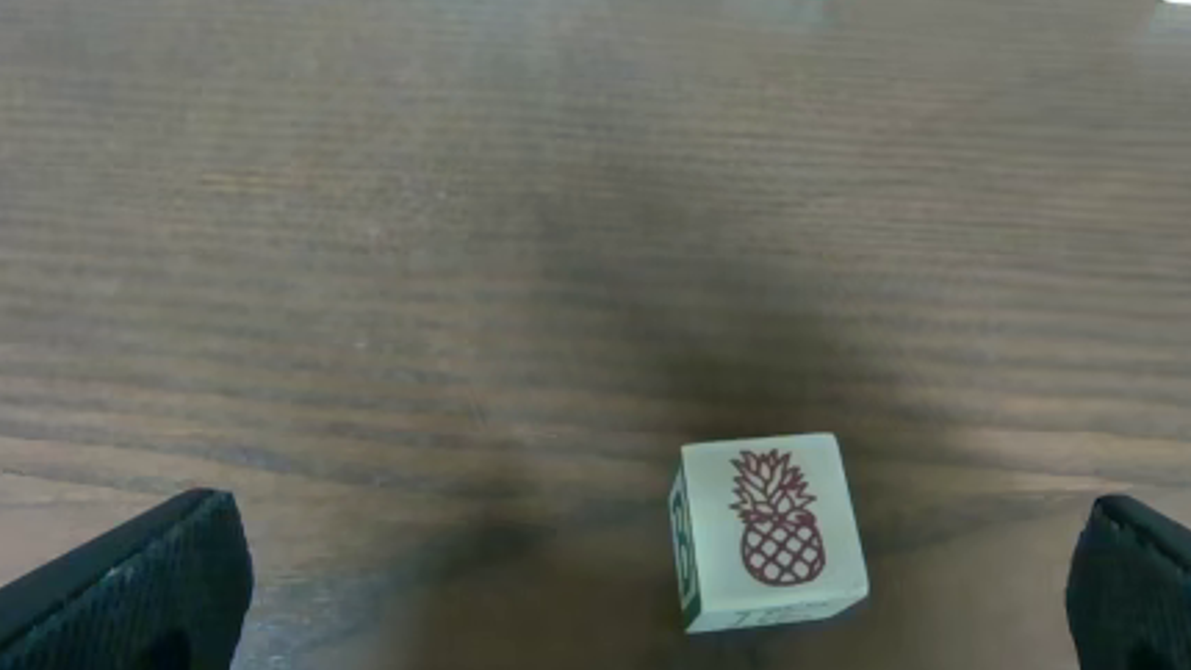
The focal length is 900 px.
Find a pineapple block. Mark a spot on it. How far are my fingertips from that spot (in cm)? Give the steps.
Where the fingertips would meet: at (643, 542), depth: about 9.5 cm
Pineapple block: at (771, 566), depth: about 15.6 cm
Ahead = object depth - fingertip depth = 15.6 - 9.5 = 6.1 cm
Right of the fingertips: about 2.2 cm
Down from the fingertips: about 2.6 cm
Straight-line distance = sqrt(ahead^2 + right^2 + down^2) = sqrt(6.1^2 + 2.2^2 + 2.6^2) = 7.0 cm
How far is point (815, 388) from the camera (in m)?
0.207
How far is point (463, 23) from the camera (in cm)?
25.9
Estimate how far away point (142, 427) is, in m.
0.190
